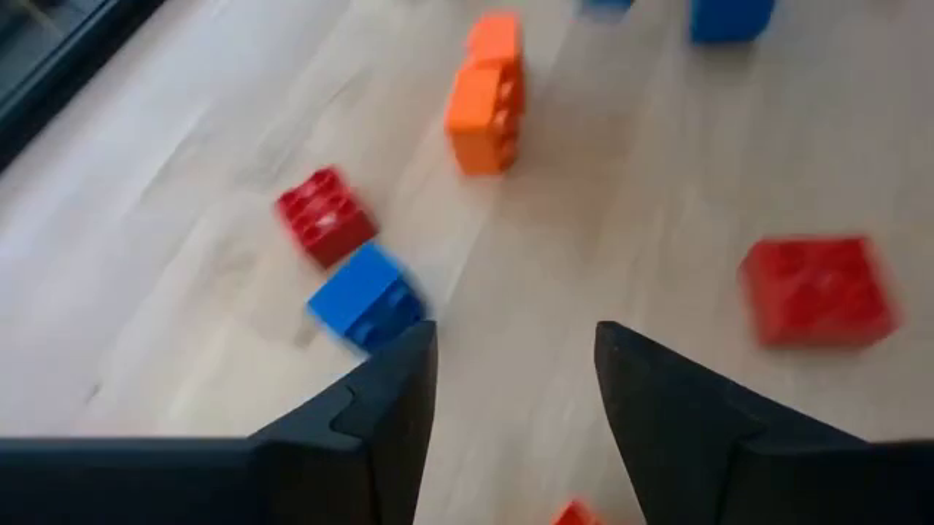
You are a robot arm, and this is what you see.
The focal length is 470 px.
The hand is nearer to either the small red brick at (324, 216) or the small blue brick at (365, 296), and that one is the small blue brick.
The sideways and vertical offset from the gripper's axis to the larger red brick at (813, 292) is 9 cm right and 0 cm up.
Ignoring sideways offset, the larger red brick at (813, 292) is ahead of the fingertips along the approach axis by 3 cm.
